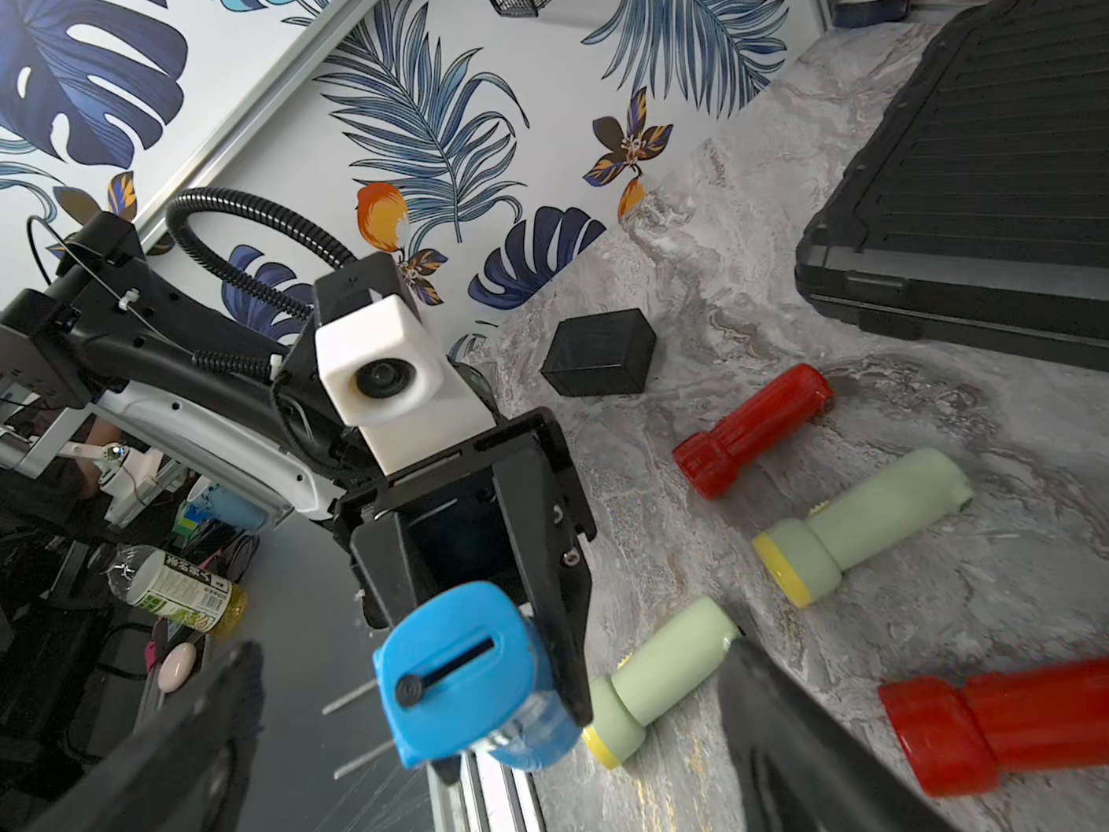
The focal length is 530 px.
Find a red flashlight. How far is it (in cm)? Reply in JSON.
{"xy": [796, 395], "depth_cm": 39.9}
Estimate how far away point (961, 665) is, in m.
0.29
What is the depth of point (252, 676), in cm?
9.4
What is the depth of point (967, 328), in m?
0.36
